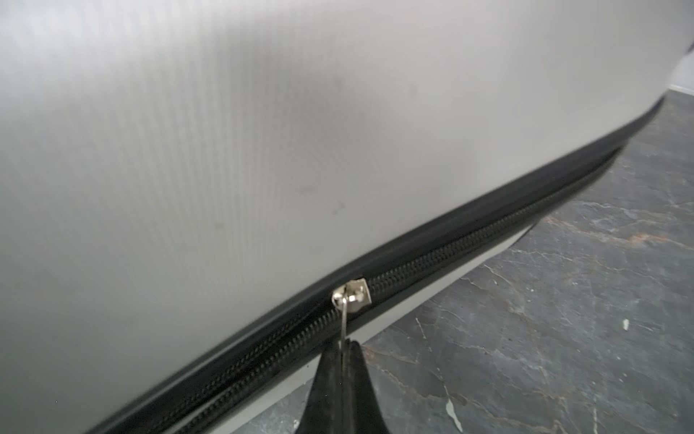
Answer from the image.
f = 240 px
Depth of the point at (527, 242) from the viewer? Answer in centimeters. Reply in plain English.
Looks like 22.5cm.
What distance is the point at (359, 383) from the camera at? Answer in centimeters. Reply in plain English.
The depth is 7.0cm.
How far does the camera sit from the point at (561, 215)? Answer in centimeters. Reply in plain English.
That's 24.0cm.
